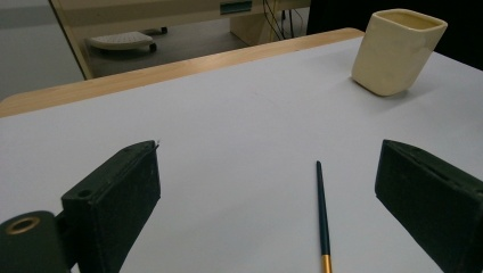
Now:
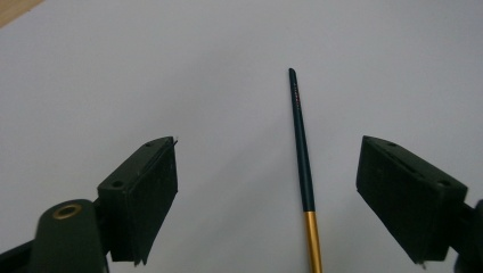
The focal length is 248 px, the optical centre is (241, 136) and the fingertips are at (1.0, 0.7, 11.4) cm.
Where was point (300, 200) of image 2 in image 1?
[319, 247]
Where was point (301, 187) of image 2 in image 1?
[321, 235]
